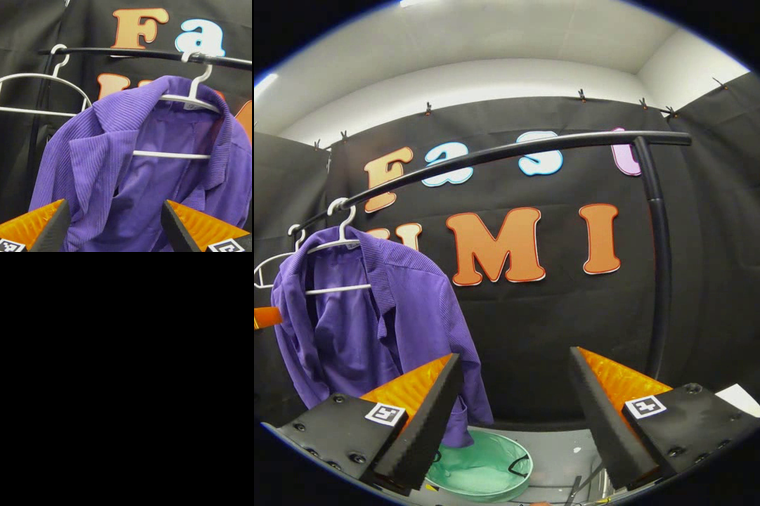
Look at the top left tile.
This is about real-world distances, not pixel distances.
spatial distance pixel [160, 142] to pixel [181, 226]:
21.3 centimeters
pixel [42, 211] depth:
11.5 centimeters
pixel [105, 249] z-depth:
33.7 centimeters
